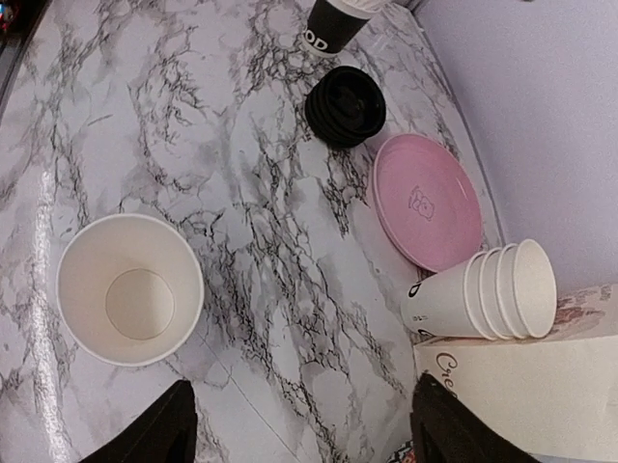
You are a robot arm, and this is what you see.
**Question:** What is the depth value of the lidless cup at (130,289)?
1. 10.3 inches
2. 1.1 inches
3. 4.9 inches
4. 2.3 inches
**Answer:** 1

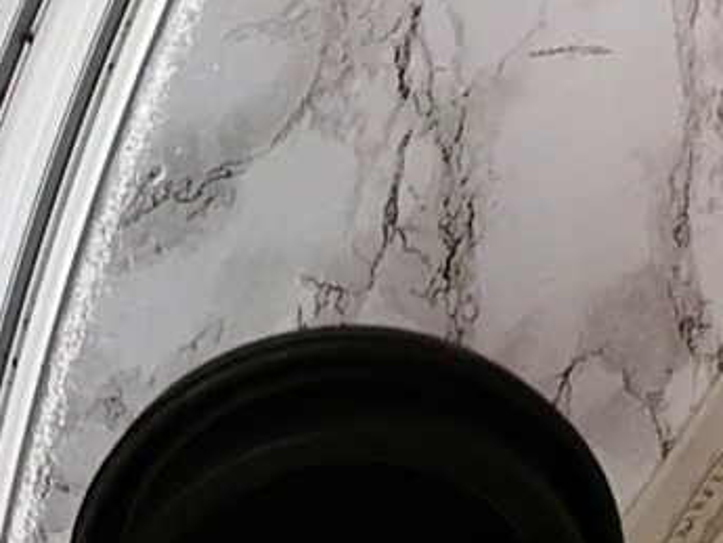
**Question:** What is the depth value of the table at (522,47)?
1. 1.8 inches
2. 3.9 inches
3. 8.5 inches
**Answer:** 3

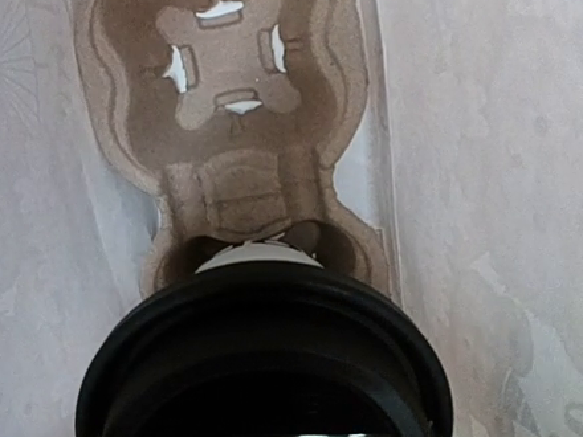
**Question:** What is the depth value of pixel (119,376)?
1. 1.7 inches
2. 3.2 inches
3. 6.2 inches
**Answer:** 2

